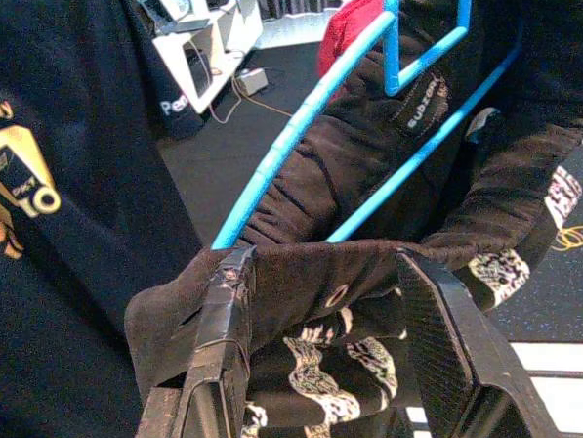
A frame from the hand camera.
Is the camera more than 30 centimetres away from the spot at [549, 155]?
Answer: no
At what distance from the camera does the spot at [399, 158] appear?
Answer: about 20.3 centimetres
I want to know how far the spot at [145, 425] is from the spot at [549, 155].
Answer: about 20.8 centimetres
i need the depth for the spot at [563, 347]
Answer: about 85.0 centimetres
